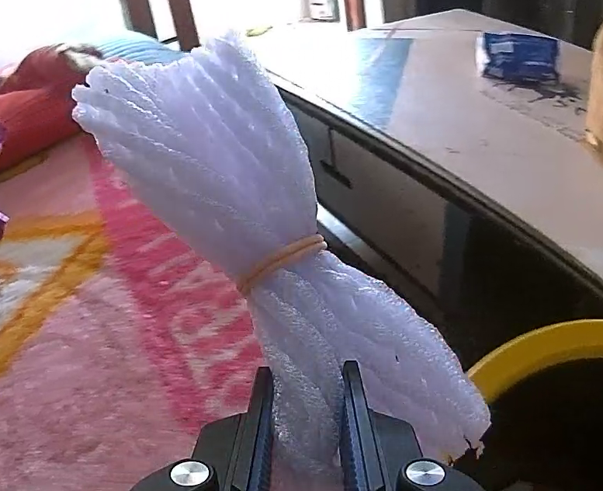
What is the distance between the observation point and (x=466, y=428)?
0.12 meters

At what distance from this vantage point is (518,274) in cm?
53.6

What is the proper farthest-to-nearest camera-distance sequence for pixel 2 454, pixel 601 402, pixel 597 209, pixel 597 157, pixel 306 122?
1. pixel 306 122
2. pixel 597 157
3. pixel 597 209
4. pixel 601 402
5. pixel 2 454

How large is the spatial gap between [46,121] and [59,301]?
29.6 cm

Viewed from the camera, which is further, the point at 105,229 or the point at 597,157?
the point at 597,157

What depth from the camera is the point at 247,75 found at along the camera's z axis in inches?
5.44

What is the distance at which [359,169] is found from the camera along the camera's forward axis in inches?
31.92

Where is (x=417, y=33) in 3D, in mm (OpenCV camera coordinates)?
(283, -519, 1068)

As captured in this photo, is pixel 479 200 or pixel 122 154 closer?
pixel 122 154

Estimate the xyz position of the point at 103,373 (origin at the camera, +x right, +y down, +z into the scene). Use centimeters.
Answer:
(-11.2, 7.1, 24.9)

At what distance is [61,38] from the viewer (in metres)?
1.41

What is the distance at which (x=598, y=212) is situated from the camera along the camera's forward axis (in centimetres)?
50.0

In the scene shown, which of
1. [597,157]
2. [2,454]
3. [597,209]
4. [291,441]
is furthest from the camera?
[597,157]

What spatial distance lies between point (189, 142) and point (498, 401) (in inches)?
9.99

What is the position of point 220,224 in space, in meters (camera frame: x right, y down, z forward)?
(-0.021, -0.006, 0.125)

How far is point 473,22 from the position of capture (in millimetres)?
1126

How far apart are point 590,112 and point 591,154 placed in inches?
2.42

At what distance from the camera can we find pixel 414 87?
0.81 m

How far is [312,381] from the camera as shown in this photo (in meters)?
0.11

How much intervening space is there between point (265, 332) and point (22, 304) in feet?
0.87

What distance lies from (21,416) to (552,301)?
1.727ft

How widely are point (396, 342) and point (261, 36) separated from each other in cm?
290.6

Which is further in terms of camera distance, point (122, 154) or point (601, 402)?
point (601, 402)
